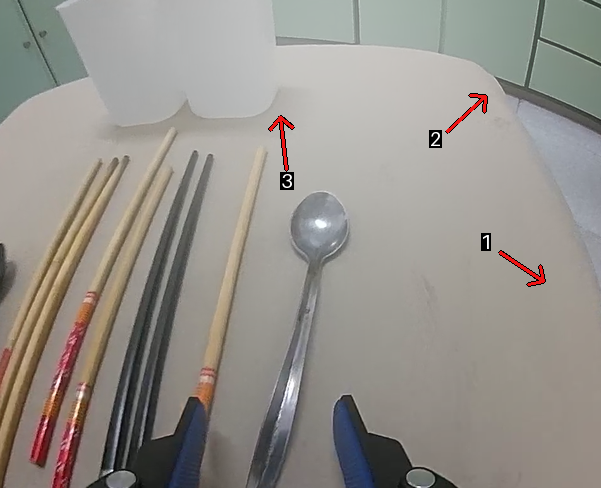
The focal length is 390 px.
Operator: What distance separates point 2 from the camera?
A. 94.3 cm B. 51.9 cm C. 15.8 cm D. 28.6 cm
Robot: D.
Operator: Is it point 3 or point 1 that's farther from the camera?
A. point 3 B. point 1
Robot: A.
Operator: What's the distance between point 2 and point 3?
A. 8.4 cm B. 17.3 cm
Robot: B.
